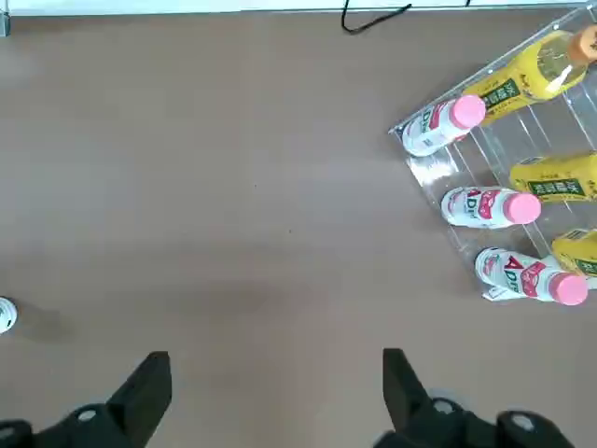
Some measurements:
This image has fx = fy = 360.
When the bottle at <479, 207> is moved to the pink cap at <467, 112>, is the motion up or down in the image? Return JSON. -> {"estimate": "up"}
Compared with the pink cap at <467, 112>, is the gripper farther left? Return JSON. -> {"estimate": true}
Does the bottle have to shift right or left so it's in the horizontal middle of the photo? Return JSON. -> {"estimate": "left"}
